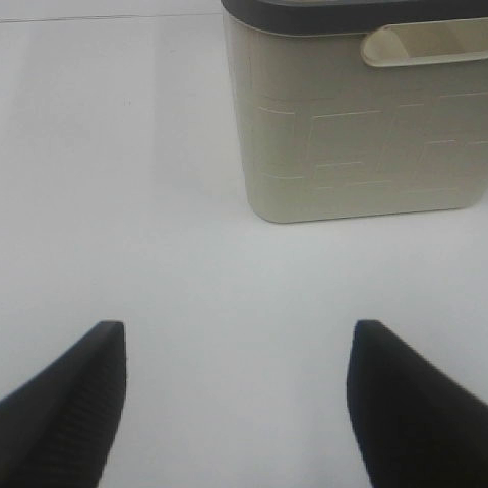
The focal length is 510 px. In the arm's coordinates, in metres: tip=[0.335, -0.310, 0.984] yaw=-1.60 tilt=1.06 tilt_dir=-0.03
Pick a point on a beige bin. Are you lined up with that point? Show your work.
Beige bin: pixel (377, 107)
Going straight down, the gripper lands: below the picture
Offset right in the picture ≈ 0.103 m
Offset up in the picture ≈ 0.235 m
Picture right, in the arm's axes = (cos(yaw), sin(yaw)) = (cos(-1.60), sin(-1.60)) = (-0.029, -1.000)
Picture up, in the arm's axes = (-sin(yaw), cos(yaw)) = (1.000, -0.029)
Move = offset right × picture right + offset up × picture up = 0.103 × (-0.029, -1.000) + 0.235 × (1.000, -0.029) = (0.232, -0.110) m
New position = tip + move = (0.335, -0.310) + (0.232, -0.110) = (0.567, -0.420) m
Distance to move = √(0.232² + (-0.110)²) = 0.257 m
Lined up (within 0.02 m)? 0.257 ≥ 0.02, so no
